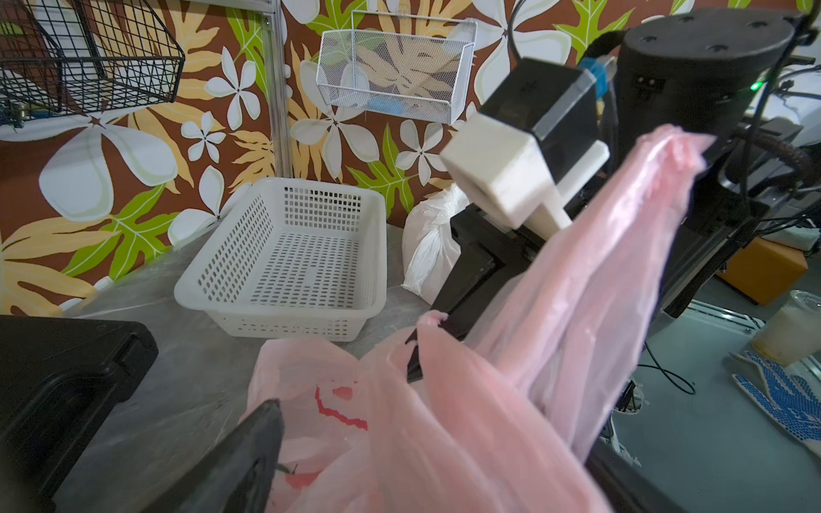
fingertip advance needed to reach the white bag located at x=431, y=252: 362 mm
end effector lateral offset to the white bag located at x=431, y=252: 38 mm right
